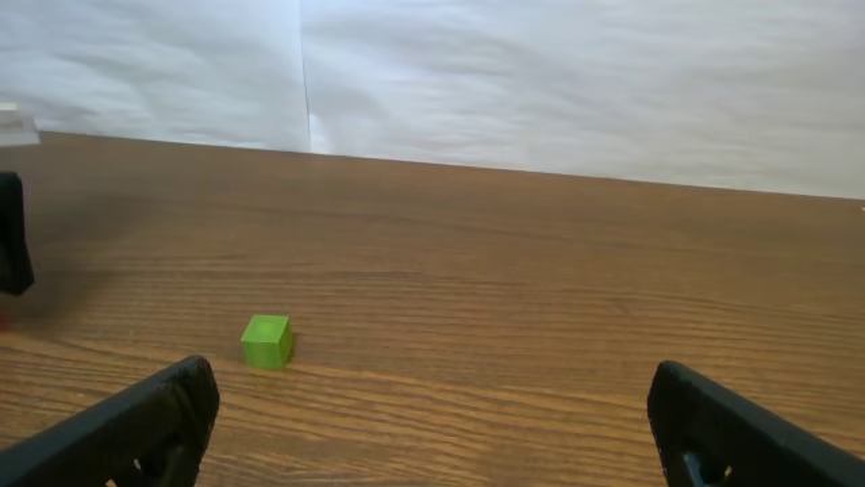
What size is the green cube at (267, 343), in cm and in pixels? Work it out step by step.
True span ≈ 3.6 cm
Opposite edges: (267, 315), (267, 367)
Span in the image = 367 - 315 = 52 px
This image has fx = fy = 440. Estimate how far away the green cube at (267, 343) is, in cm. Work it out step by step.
Depth = focal length · true span / span in the image = 440 · 3.6 / 52 = 30.5 cm
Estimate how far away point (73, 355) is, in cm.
31.5
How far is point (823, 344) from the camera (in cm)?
36.7
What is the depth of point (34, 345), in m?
0.322
